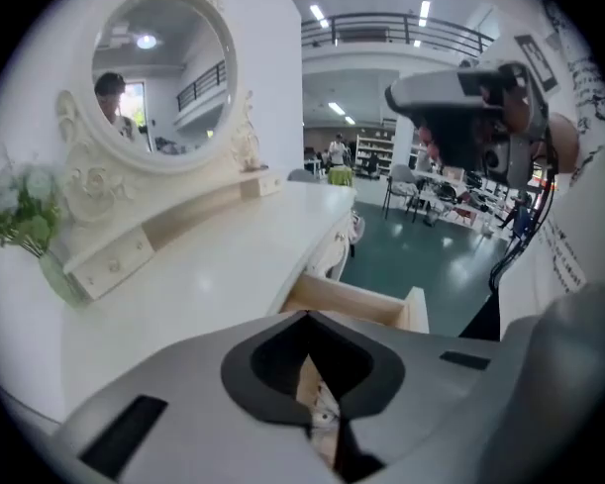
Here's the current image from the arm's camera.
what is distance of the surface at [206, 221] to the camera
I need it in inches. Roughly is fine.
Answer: 15in
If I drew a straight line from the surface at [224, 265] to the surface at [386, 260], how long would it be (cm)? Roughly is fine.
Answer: 142cm
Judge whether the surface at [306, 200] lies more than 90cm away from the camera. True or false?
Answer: false
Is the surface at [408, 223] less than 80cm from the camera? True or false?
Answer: false
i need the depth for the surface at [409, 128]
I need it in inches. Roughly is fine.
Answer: 64in
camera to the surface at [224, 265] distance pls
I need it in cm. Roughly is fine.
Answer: 25cm
